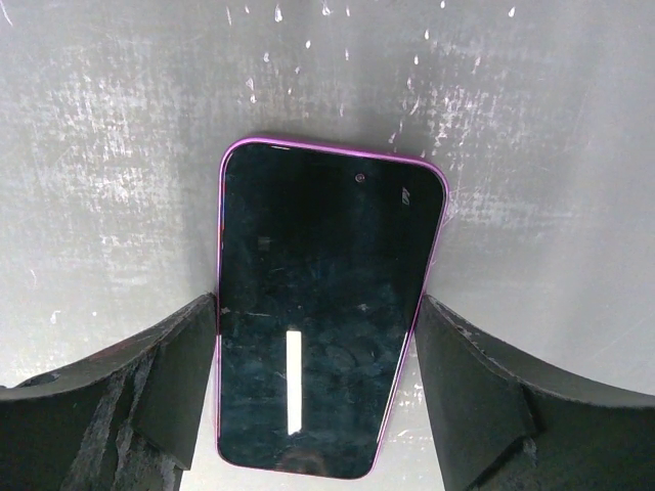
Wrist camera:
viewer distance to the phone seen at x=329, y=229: 13 centimetres
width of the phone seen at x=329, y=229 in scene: 7 centimetres
